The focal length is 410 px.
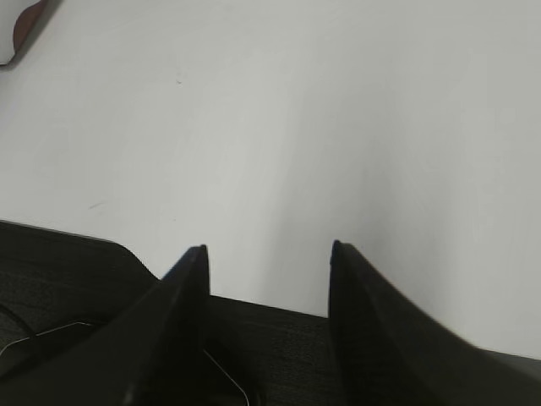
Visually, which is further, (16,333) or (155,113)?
(16,333)

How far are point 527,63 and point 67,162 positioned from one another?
383 mm

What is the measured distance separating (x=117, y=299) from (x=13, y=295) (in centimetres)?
25.9

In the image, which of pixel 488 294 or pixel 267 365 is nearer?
pixel 488 294

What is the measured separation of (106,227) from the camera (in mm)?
312

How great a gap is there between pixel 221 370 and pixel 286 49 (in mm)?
726

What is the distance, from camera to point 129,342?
0.239 ft

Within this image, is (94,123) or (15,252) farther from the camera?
(15,252)

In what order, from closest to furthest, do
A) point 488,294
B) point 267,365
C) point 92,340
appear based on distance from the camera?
point 92,340, point 488,294, point 267,365

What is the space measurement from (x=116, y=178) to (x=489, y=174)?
28.7 centimetres

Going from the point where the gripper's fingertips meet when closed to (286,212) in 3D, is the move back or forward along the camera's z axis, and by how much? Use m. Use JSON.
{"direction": "forward", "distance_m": 0.192}

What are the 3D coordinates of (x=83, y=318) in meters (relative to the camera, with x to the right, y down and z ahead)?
(-0.454, 0.314, 1.004)

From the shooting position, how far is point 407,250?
304 mm

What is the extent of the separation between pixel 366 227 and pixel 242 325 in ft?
2.335

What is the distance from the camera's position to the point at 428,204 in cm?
31.4

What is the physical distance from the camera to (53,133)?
0.335 meters

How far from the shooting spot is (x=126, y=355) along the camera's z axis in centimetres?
6.8

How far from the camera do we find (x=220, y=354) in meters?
0.933

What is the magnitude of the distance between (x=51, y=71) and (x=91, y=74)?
3.4 centimetres

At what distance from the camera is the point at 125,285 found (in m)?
1.024

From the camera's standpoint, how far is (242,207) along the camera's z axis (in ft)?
1.034

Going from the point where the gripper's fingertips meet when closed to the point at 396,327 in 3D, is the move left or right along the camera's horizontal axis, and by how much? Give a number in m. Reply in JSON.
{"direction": "right", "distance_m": 0.024}

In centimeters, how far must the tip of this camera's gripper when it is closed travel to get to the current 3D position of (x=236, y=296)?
18.4

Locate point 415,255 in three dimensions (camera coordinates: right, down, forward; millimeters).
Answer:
(104, 50, 303)

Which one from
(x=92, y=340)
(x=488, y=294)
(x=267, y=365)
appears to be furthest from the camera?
(x=267, y=365)

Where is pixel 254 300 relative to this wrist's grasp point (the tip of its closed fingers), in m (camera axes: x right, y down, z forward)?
(-0.011, 0.055, 0.173)

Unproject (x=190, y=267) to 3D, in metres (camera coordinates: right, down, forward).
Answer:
(-0.020, 0.019, 0.101)
